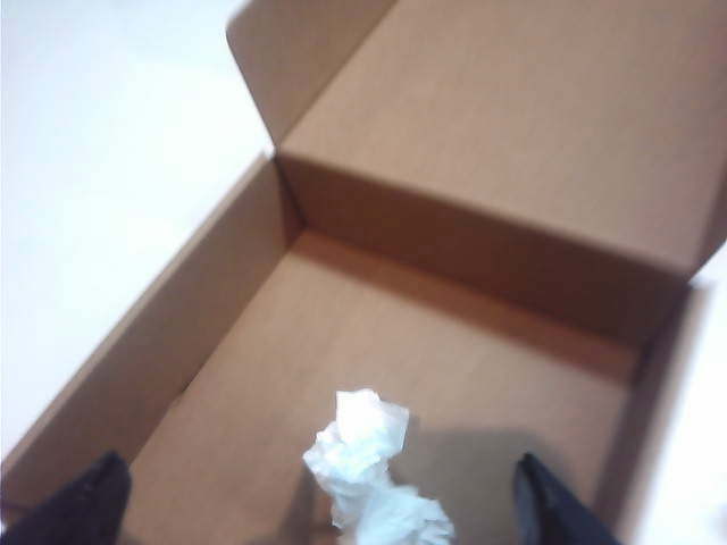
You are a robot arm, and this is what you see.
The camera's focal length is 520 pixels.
Of the surface at 579,463 and the surface at 642,452, which sits deeper in the scene? Format: JSON
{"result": "surface at 579,463"}

At what distance from the camera does the paper ball appear (cm)? Roughly is fine. Format: JSON
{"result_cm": 19}

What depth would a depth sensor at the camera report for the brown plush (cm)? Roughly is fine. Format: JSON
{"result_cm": null}

Give the depth of the surface at 683,304 relative to the camera. (Unit: cm) Roughly is fine. Format: JSON
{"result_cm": 19}

